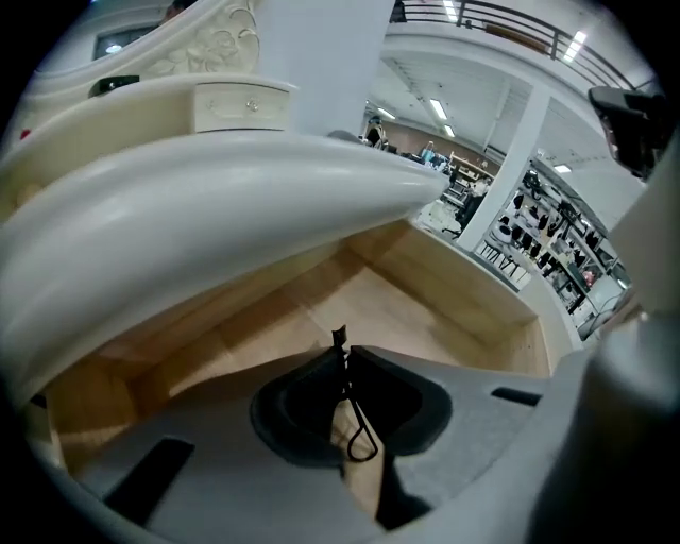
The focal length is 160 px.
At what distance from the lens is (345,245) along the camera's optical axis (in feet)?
0.780

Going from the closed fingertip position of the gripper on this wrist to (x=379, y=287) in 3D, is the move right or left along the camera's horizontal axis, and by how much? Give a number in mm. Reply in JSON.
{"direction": "right", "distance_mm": 38}

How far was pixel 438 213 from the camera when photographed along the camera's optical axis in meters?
3.682

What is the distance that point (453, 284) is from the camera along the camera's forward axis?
164 millimetres

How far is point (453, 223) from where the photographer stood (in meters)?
3.264

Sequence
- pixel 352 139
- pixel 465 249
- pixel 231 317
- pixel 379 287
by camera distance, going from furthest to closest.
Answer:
pixel 465 249, pixel 352 139, pixel 379 287, pixel 231 317

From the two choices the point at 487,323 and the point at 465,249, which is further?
the point at 465,249

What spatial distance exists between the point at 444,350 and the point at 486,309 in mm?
69

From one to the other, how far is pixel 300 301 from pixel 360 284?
75 mm

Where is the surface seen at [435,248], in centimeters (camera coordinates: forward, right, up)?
(16.3, 10.2, 2.3)

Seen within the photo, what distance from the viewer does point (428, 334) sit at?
16.0cm

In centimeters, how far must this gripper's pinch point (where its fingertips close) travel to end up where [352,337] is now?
3.5

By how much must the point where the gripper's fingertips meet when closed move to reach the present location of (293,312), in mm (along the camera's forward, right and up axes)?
(40, -56, 10)

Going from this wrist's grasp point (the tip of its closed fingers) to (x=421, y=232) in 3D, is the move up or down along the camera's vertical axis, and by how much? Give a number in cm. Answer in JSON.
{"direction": "up", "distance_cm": 9.4}

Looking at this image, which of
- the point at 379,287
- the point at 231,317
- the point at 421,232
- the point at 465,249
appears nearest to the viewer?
the point at 231,317

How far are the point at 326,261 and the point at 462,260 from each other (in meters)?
0.162

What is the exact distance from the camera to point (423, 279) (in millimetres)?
186

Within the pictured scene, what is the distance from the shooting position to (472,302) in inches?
6.13

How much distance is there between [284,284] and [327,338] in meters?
0.077

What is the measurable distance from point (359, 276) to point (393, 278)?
0.048 meters

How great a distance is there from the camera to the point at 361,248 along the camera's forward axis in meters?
0.224

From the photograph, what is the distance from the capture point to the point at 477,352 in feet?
0.495

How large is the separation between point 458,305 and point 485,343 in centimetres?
7.0

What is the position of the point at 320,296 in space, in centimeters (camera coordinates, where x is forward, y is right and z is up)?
(17.0, -2.4, -3.1)

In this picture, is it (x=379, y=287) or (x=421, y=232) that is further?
(x=379, y=287)

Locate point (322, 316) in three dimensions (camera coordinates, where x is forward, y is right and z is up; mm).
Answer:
(154, -20, -47)

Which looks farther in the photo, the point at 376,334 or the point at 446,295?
the point at 446,295
